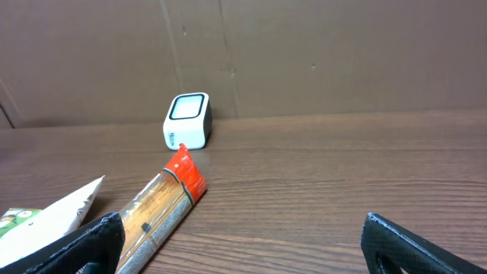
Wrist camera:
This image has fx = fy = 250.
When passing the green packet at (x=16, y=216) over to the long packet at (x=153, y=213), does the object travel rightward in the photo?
Yes

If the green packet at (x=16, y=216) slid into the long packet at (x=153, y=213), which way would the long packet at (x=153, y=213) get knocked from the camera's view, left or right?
Right

